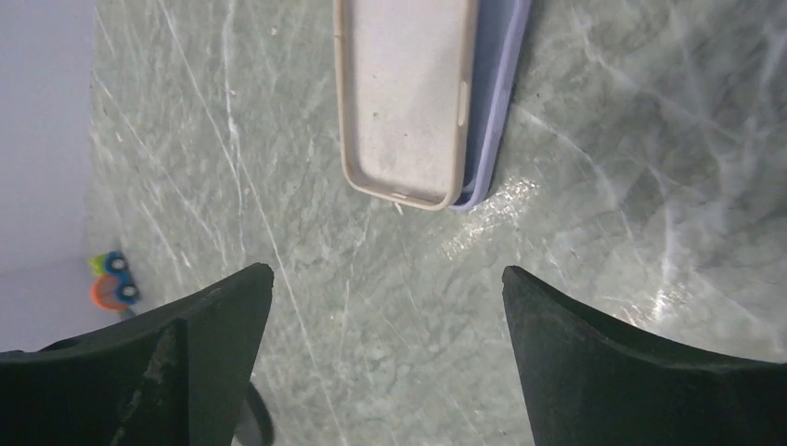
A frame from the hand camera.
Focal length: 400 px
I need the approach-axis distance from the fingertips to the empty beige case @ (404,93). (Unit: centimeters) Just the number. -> 12
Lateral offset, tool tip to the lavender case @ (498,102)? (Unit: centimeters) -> right 5
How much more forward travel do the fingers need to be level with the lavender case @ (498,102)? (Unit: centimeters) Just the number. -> 8
